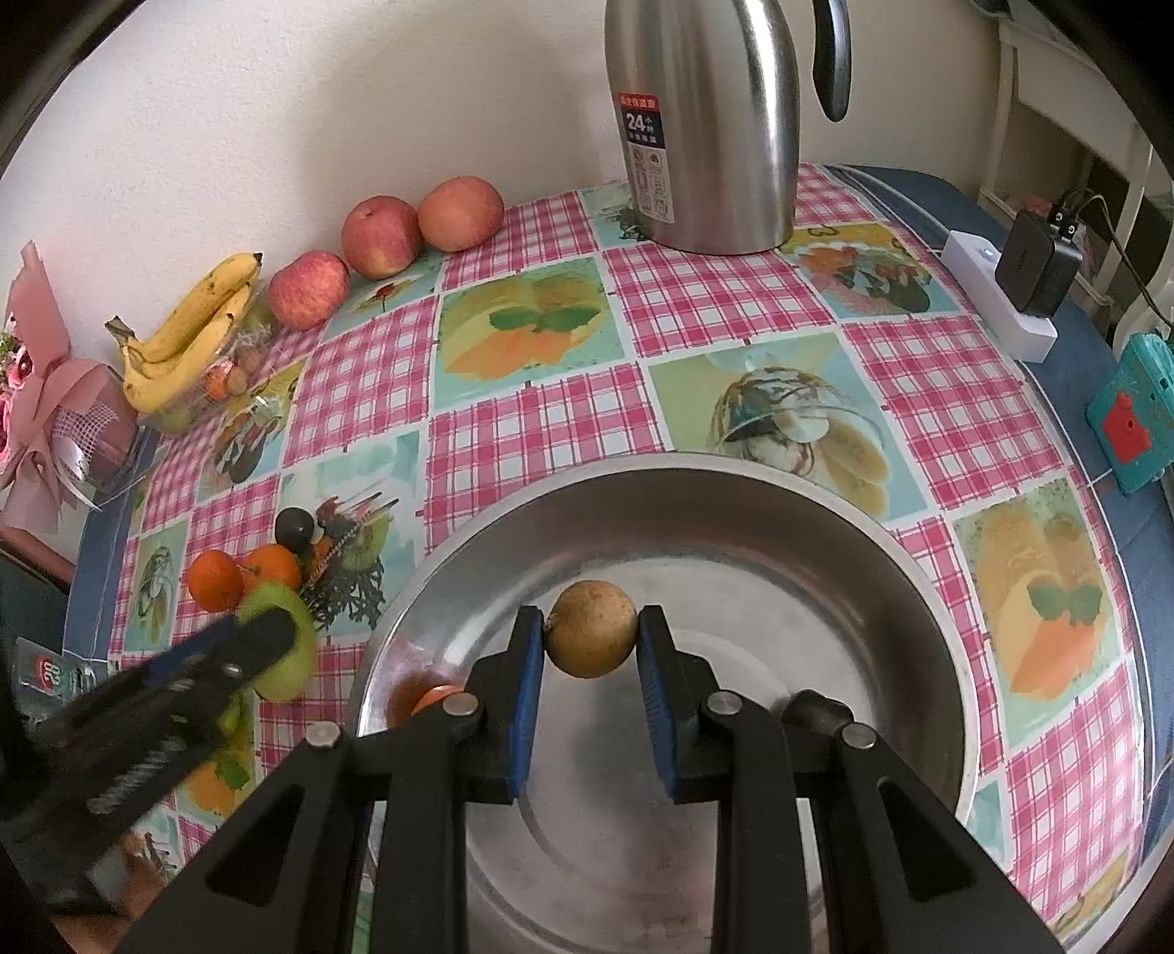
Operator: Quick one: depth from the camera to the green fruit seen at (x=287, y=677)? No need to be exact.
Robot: 143mm
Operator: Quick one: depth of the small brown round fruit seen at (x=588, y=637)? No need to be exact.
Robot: 110mm
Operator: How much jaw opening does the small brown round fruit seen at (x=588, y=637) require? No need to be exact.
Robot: 24mm
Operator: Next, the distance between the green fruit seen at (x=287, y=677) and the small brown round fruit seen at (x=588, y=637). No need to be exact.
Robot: 132mm
